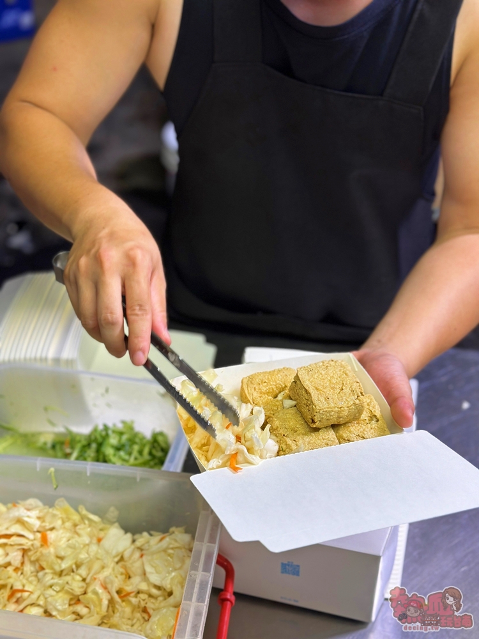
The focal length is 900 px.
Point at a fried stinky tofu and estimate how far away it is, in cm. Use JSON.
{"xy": [327, 393], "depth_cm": 77.7}
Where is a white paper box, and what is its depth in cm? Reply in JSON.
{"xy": [317, 572], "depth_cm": 79.3}
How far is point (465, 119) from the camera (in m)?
0.95
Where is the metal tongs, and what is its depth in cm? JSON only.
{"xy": [177, 364], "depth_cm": 80.3}
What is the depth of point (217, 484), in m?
0.73
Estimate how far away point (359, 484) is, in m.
0.72
